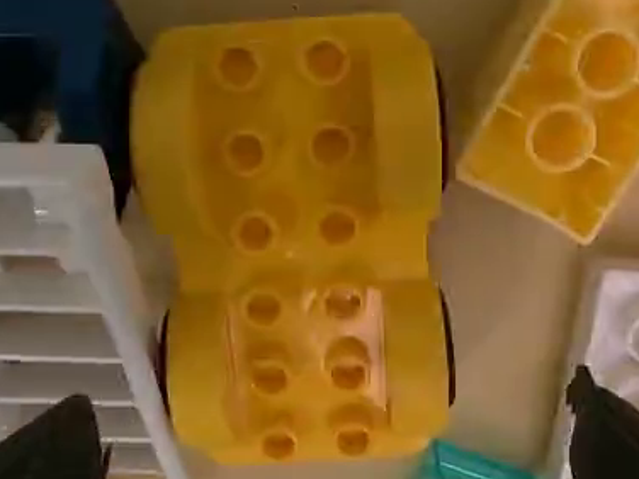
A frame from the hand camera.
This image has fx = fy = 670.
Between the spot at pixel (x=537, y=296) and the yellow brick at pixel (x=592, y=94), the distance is 2.2 inches.
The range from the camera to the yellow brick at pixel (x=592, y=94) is 4.8 inches.
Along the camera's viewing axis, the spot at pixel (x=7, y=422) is 5.7 inches out.
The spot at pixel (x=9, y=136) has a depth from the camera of 4.6 inches.
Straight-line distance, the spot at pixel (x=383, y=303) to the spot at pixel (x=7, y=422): 3.3 inches.
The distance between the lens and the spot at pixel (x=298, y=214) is 5.1 inches.
